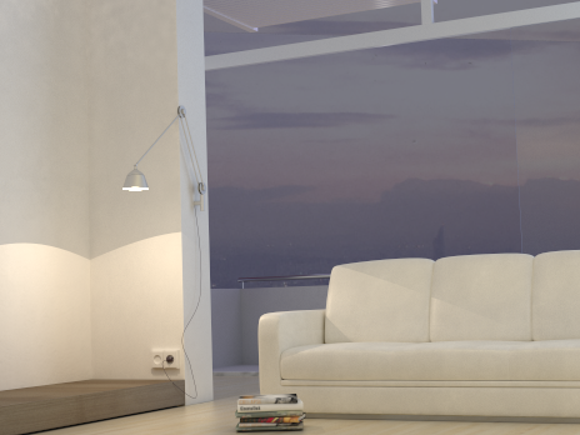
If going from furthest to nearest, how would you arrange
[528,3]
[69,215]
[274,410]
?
[528,3] → [69,215] → [274,410]

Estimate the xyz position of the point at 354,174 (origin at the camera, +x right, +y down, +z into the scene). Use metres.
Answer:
(0.81, -0.55, 14.04)

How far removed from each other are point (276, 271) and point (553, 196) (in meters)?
5.60

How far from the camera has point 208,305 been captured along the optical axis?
726 centimetres

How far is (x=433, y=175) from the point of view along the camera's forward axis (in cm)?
1431

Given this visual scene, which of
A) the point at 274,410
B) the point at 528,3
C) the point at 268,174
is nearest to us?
the point at 274,410

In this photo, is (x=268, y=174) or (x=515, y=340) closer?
(x=515, y=340)

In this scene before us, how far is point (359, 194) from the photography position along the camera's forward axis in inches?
553

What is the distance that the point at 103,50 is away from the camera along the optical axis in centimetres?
736

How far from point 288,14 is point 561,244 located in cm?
397

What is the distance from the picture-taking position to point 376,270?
257 inches

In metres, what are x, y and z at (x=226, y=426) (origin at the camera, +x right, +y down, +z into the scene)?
(-0.32, 1.07, 5.68)

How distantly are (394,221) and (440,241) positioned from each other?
2.19ft

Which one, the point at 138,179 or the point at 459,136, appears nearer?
the point at 138,179

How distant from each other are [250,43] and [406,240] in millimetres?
3187

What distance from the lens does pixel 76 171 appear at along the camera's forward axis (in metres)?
7.23

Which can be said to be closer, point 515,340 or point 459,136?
point 515,340

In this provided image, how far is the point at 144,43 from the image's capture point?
721cm

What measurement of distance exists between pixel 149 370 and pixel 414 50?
836 centimetres

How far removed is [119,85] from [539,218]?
3.46 meters

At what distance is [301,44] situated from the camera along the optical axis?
959cm

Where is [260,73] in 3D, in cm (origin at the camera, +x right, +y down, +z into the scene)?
(-37, -181, 1385)

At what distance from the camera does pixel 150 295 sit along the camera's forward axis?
23.2ft
